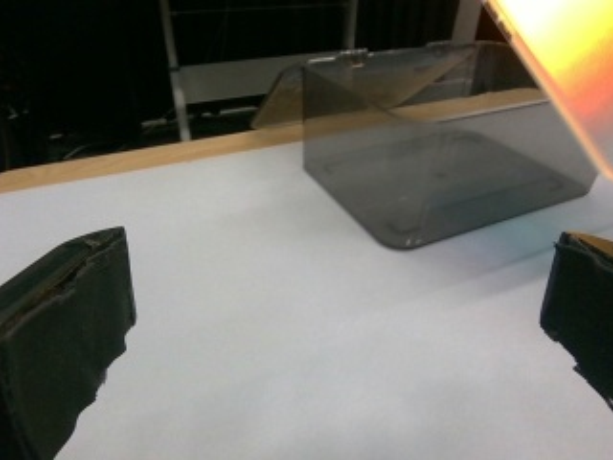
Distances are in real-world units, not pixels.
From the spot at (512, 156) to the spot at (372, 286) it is 139mm.
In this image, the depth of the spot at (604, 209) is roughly 357mm.
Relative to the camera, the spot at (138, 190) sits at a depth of 374mm.
